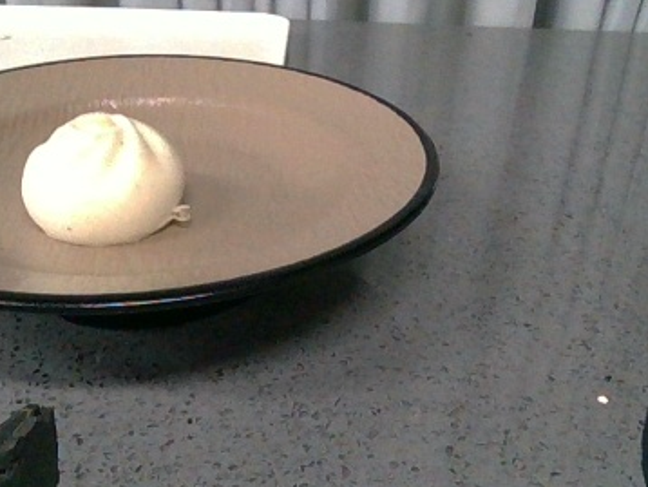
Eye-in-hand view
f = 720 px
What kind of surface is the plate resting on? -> A grey speckled countertop or tabletop.
How much farther into the scene does the beige plate at <294, 156> lie than the cream-white bun at <104, 178> in mm? Just the number. -> 79
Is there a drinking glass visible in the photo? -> No, there is not.
From where this photo was taken, how far away is the spot at <254, 357> in mm? Just the number. -> 233
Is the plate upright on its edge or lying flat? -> The plate is lying flat, with its top side facing up.
